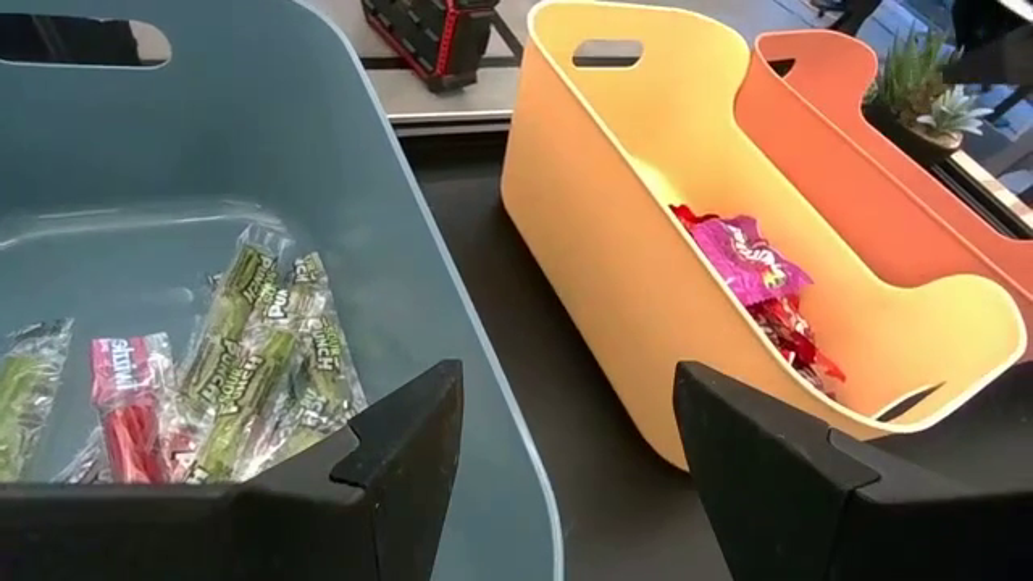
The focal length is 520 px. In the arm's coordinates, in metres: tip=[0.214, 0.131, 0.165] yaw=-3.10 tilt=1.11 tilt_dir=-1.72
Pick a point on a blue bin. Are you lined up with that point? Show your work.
Blue bin: at (231, 137)
Spot straight below the gripper: (512, 458)
Error right in the image ≈ -0.126 m
Error up in the image ≈ 0.165 m
Image right, in the arm's axes = (cos(yaw), sin(yaw)) = (cos(-3.10), sin(-3.10)) = (-0.999, -0.042)
Image up, in the arm's axes = (-sin(yaw), cos(yaw)) = (0.042, -0.999)
Move = error right × image right + error up × image up = -0.126 × (-0.999, -0.042) + 0.165 × (0.042, -0.999) = (0.133, -0.160) m
Goal = tip + move = (0.214, 0.131) + (0.133, -0.160) = (0.347, -0.029) m
Distance to move = √(0.133² + (-0.160)²) = 0.208 m
Lined up (within 0.02 m)? 0.208 ≥ 0.02, so no
